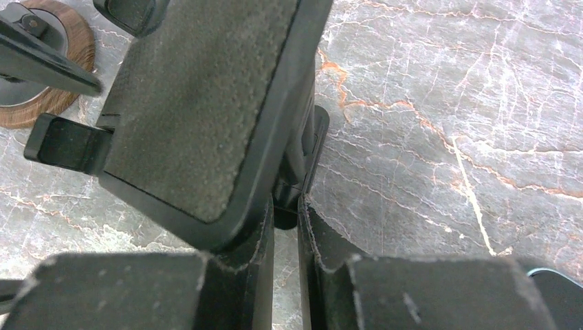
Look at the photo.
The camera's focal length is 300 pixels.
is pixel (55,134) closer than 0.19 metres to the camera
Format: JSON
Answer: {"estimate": true}
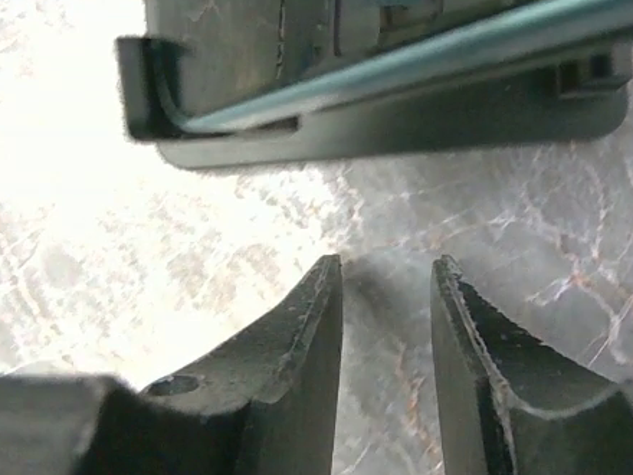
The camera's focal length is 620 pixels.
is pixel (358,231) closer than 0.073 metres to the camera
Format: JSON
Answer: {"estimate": false}
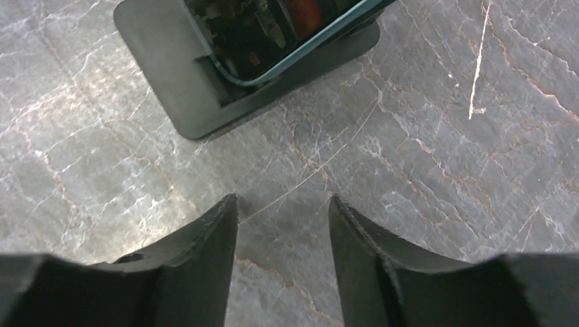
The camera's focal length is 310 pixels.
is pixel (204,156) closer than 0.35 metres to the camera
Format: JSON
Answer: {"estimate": true}
